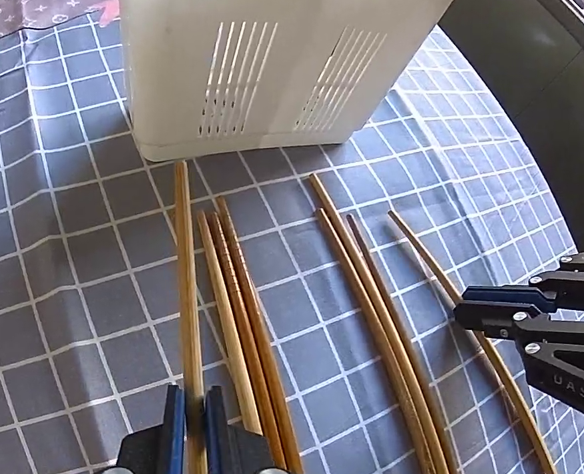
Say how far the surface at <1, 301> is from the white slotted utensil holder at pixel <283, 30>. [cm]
About 17.2 centimetres
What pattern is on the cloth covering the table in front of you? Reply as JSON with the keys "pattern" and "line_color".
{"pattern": "grid", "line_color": "white"}
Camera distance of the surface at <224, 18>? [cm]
About 13.4 centimetres
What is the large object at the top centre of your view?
It is a white container with narrow slots in its side, which looks like a utensil holder.
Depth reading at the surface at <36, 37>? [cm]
About 22.6 centimetres
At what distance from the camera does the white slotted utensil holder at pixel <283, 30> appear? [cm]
About 14.8 centimetres
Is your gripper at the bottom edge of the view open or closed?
Closed, around thin wooden sticks
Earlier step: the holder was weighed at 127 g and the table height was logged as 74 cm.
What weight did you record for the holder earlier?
127 g
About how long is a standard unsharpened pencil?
A standard unsharpened pencil is about 19 cm long.
